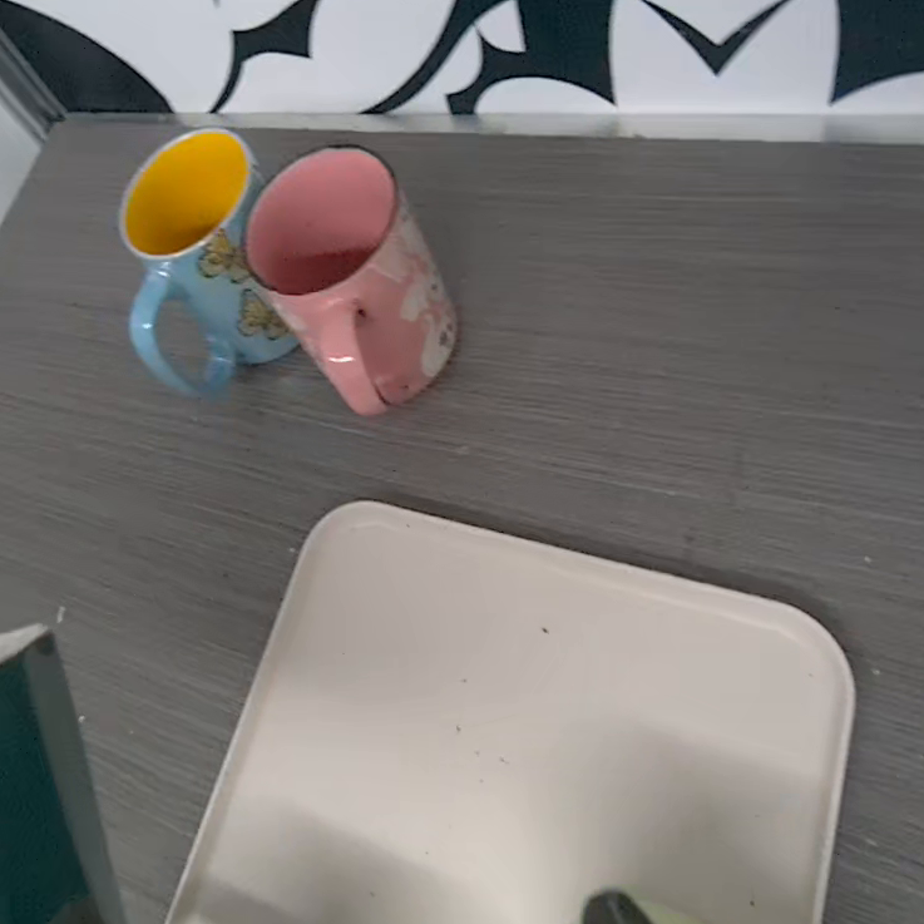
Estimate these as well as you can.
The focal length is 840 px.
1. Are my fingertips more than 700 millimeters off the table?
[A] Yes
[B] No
B
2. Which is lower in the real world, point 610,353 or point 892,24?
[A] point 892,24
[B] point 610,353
B
